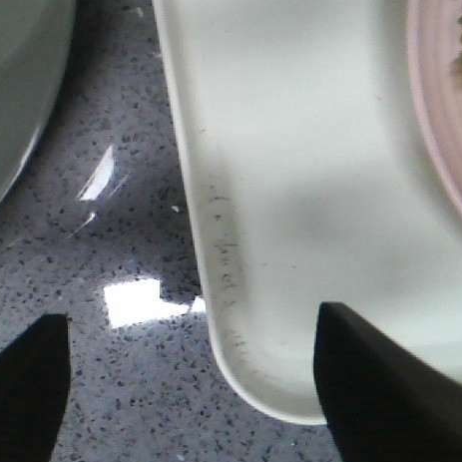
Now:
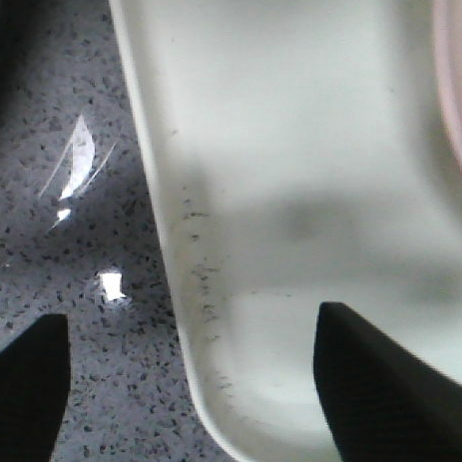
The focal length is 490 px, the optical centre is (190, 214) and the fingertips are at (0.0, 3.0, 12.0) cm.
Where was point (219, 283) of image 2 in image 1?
[236, 256]
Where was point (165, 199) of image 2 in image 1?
[194, 185]
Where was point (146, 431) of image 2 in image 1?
[170, 386]
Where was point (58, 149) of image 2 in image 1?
[107, 144]
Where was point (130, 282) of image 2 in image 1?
[161, 256]
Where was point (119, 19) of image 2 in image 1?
[164, 41]
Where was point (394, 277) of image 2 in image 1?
[384, 256]
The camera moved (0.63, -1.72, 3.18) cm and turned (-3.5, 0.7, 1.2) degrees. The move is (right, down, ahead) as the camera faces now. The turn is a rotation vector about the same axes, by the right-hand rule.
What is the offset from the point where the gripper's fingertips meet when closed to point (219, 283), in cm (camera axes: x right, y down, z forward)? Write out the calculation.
In image 1: (236, 256)
Lens distortion: small
Without the rotation = (236, 256) rotated by (3.5, -0.7, -1.2) degrees = (230, 225)
Disparity in y = 225 − 283 = -58 px
Pixels from centre = 225 − 214 = 11 px
Depth = (focal length × move down − pixels from centre × move ahead) ÷ disparity = (490 × (-1.72) − 11 × 3.18) ÷ (-58) = (-842.8 − 34.98) ÷ (-58) = -877.78 ÷ (-58) = 15.1 cm
Right of the camera = (x − centre x) × depth ÷ focal length = (219 − 190) × 15.1 ÷ 490 = 0.9 cm
Down from the camera = (y − centre y) × depth ÷ focal length = (283 − 214) × 15.1 ÷ 490 = 2.1 cm
Offset = (right, down, depth) − fingertips = (0.9, 2.1, 15.1) − (0.0, 3.0, 12.0) = (0.9, -0.9, 3.1) cm
Between the fingers? no
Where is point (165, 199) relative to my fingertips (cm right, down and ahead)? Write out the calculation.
In image 1: (194, 185)
Lens distortion: small
Without the rotation = (194, 185) rotated by (3.5, -0.7, -1.2) degrees = (187, 155)
Disparity in y = 155 − 199 = -44 px
Pixels from centre = 155 − 214 = -59 px
Depth = (focal length × move down − pixels from centre × move ahead) ÷ disparity = (490 × (-1.72) − (-59) × 3.18) ÷ (-44) = (-842.8 − (-187.62)) ÷ (-44) = -655.18 ÷ (-44) = 14.9 cm
Right of the camera = (x − centre x) × depth ÷ focal length = (165 − 190) × 14.9 ÷ 490 = -0.8 cm
Down from the camera = (y − centre y) × depth ÷ focal length = (199 − 214) × 14.9 ÷ 490 = -0.5 cm
Offset = (right, down, depth) − fingertips = (-0.8, -0.5, 14.9) − (0.0, 3.0, 12.0) = (-0.8, -3.5, 2.9) cm
Between the fingers? no
